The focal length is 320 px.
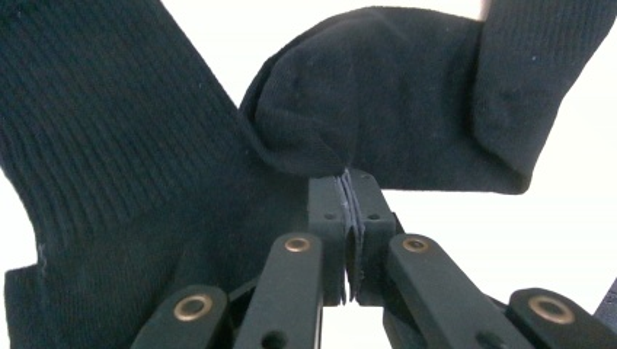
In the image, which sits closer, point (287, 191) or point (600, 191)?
point (287, 191)

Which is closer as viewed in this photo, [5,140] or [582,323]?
[582,323]

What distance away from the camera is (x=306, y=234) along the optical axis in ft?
0.242

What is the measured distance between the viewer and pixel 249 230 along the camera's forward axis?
10.3 cm

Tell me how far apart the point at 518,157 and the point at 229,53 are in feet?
0.398

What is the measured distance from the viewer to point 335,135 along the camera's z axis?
0.103 meters

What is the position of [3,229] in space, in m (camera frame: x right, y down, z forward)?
(-0.101, 0.018, 0.104)

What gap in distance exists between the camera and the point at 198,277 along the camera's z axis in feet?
0.315

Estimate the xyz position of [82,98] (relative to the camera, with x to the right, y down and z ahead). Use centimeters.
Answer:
(-6.4, -2.2, 8.8)

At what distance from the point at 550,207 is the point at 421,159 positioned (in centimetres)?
7.9

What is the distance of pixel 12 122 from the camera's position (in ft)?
0.271

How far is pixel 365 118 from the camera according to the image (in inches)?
4.37

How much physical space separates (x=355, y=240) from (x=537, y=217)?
0.115m

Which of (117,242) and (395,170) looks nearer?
(117,242)

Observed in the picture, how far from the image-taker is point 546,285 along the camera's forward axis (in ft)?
0.473

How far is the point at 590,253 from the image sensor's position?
0.489 ft

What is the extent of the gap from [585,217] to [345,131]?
13.3 cm
